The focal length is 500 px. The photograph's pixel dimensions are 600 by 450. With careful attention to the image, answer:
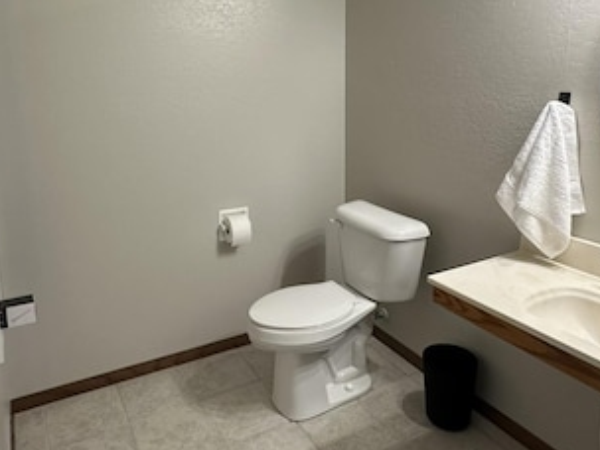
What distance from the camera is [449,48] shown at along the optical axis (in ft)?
6.62

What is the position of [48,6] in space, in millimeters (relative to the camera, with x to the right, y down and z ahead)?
(-1014, -878, 1825)

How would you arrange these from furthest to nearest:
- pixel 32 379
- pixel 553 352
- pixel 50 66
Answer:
pixel 32 379, pixel 50 66, pixel 553 352

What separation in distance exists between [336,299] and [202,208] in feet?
2.50

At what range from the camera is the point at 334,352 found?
7.67 ft

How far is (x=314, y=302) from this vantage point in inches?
87.4

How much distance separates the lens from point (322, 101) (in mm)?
2600

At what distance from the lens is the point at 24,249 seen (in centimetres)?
204

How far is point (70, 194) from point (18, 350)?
71 cm

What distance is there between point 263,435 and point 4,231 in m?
1.34

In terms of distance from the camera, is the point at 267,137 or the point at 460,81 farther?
the point at 267,137

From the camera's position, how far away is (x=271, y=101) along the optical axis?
2.44 metres

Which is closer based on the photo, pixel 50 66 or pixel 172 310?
pixel 50 66

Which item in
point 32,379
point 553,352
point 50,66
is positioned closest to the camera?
point 553,352

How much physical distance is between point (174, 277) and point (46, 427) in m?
0.80

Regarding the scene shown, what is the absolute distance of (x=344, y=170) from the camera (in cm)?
278

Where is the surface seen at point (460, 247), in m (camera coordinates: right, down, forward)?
(0.66, 0.07, 2.18)

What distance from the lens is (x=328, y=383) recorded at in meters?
2.34

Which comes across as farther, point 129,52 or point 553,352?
point 129,52

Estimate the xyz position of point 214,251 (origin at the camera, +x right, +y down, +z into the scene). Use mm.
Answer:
(-441, 113, 2506)

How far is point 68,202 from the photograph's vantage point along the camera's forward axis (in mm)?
2083

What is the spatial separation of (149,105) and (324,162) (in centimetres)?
100

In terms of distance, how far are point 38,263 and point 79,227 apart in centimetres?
22
